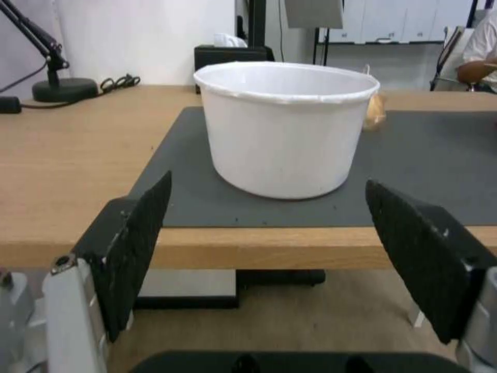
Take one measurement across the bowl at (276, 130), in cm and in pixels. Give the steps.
Actual size: about 17.9 cm
Edge pixels: (207, 130), (361, 130)
Apparent size = 361 - 207 = 154 px
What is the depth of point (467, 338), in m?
0.073
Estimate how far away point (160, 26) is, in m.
0.781
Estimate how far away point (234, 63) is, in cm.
40.8
